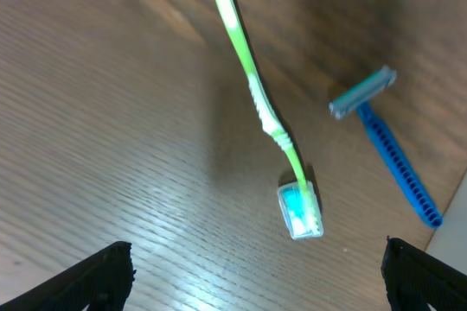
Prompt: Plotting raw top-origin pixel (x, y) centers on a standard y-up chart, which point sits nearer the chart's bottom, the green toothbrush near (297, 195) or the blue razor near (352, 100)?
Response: The blue razor.

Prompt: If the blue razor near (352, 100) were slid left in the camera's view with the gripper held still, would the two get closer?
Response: Yes.

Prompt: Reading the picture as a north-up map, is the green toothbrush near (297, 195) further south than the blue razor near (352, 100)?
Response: Yes.

